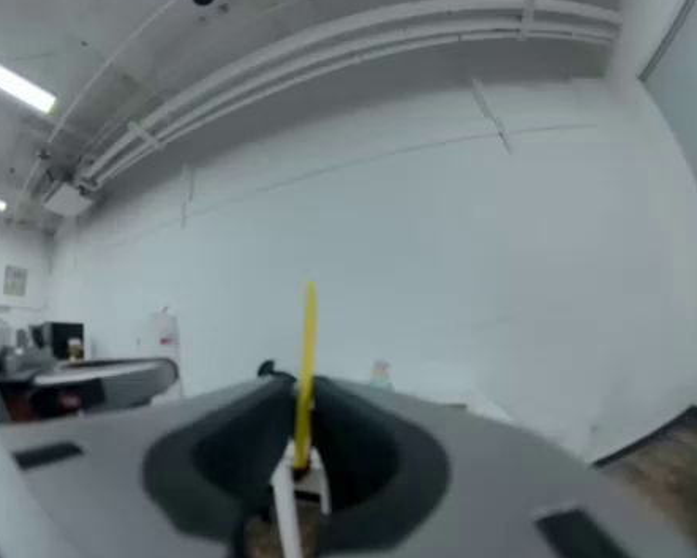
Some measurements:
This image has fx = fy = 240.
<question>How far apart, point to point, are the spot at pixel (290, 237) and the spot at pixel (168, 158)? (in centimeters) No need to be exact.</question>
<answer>194 cm.</answer>
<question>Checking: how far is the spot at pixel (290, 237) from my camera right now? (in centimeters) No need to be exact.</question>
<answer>146 cm.</answer>
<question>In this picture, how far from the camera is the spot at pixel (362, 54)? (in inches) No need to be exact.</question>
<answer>46 in.</answer>
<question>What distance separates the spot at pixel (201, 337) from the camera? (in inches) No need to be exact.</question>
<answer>59 in.</answer>
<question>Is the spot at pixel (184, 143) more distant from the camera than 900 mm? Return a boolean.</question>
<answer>True</answer>
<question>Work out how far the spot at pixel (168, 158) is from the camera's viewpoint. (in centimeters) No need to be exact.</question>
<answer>193 cm.</answer>
